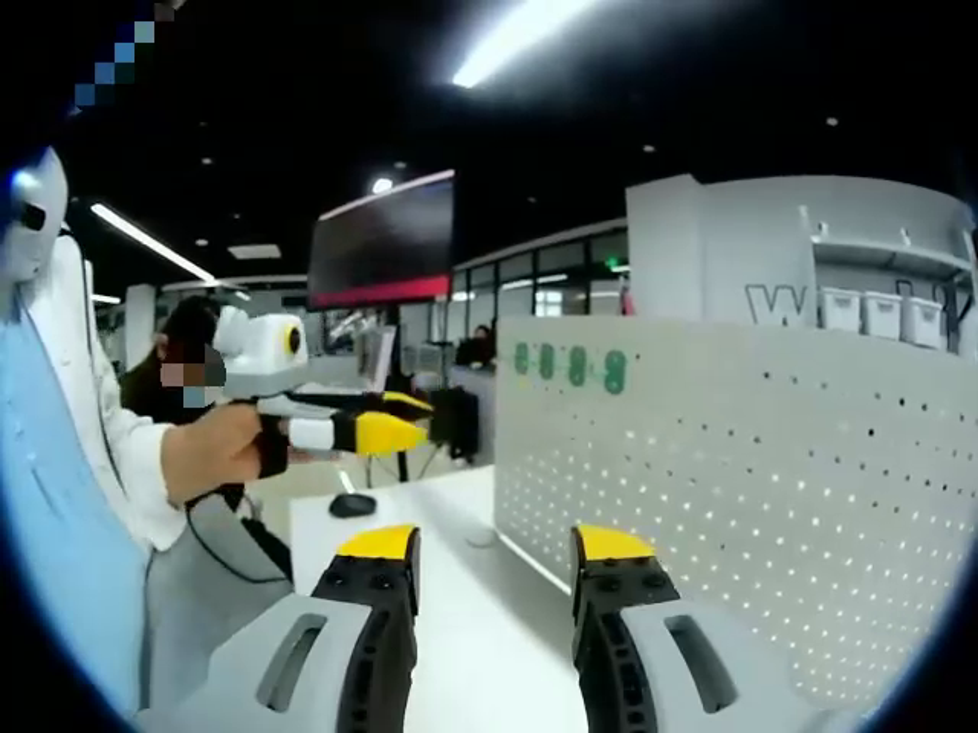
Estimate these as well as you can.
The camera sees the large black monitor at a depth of 77.4 centimetres.
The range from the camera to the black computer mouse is 53.2 centimetres.
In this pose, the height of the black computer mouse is 3.5 centimetres.
